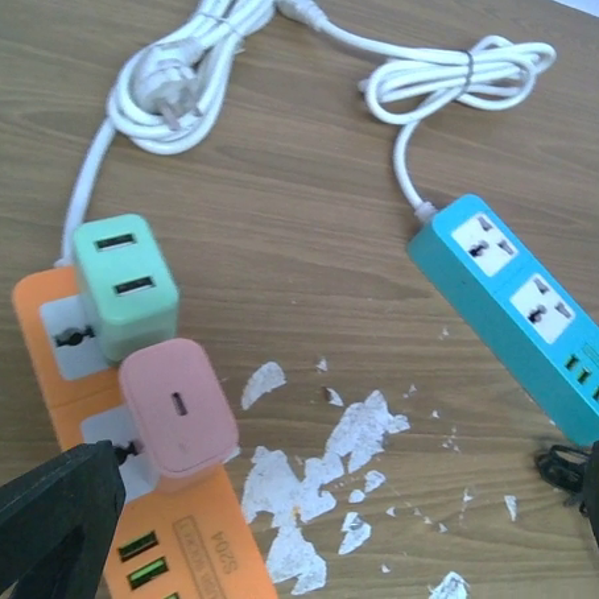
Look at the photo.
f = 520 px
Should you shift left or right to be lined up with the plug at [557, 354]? Confirmed: right.
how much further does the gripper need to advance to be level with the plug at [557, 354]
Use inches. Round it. That'd be 7 inches.
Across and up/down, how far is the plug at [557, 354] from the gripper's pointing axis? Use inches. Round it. Go 4 inches right and 3 inches down.
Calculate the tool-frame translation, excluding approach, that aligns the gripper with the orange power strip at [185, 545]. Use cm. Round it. It's 6 centimeters left and 9 centimeters down.
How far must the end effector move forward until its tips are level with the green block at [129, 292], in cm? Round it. 8 centimeters.
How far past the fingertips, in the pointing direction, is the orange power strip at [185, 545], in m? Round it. 0.05 meters along the approach axis.
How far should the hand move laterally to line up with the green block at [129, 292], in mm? 73 millimeters left, approximately.
